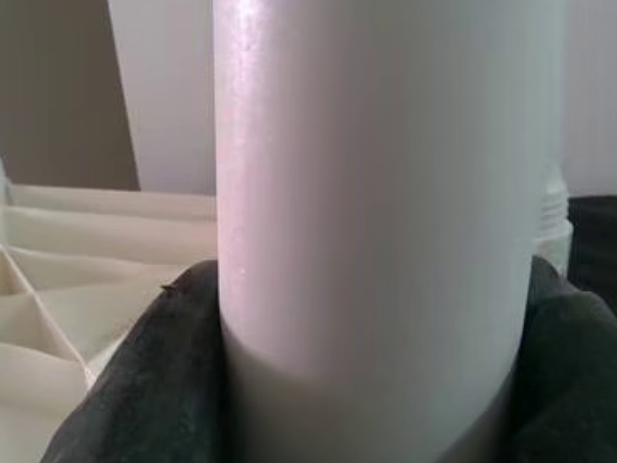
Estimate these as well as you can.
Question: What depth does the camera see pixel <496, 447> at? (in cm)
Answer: 7.2

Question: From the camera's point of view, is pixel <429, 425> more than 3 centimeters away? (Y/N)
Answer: Y

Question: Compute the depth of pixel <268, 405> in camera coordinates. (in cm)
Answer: 6.9

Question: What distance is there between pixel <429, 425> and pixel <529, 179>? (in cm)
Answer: 2.6

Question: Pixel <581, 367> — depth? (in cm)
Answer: 6.6

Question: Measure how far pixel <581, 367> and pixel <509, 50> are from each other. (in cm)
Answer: 3.1

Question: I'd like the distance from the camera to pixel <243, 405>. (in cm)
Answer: 7.2

